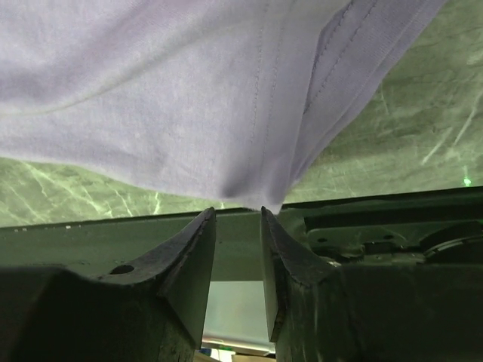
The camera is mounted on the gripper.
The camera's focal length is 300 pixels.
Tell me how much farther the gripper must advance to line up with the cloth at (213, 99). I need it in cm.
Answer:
1.9 cm
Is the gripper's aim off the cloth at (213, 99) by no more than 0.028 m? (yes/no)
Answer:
no
